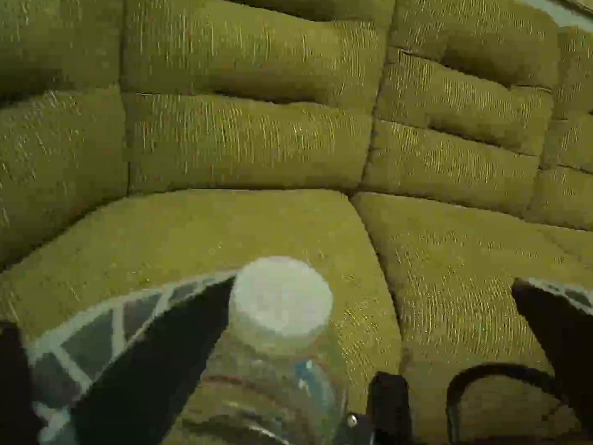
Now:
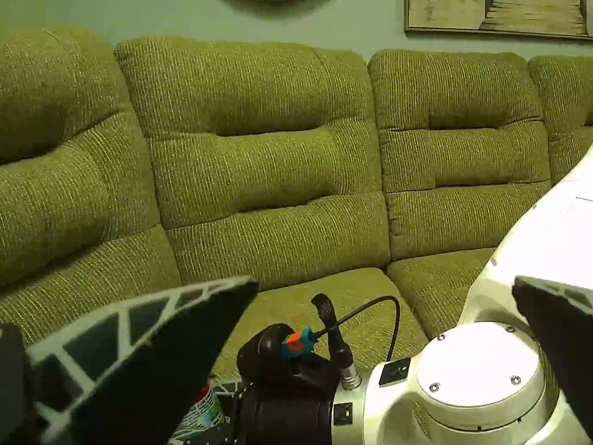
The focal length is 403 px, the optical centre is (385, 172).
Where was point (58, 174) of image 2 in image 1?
out of view
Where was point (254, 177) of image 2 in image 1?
[240, 57]
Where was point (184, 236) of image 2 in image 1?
[143, 105]
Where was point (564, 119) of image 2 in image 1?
[573, 101]
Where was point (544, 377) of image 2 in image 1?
out of view
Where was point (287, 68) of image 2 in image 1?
out of view
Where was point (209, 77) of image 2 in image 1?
out of view
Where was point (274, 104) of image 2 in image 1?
out of view
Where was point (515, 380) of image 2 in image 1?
out of view
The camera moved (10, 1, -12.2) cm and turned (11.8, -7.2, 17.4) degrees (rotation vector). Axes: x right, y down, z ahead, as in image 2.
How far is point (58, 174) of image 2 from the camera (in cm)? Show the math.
In image 1: out of view, so can't triangulate
Depth ≈ 65.4 cm
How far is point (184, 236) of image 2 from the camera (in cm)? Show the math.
In image 1: (143, 105)
Lens distortion: too large to triangulate
Depth ≈ 90.2 cm
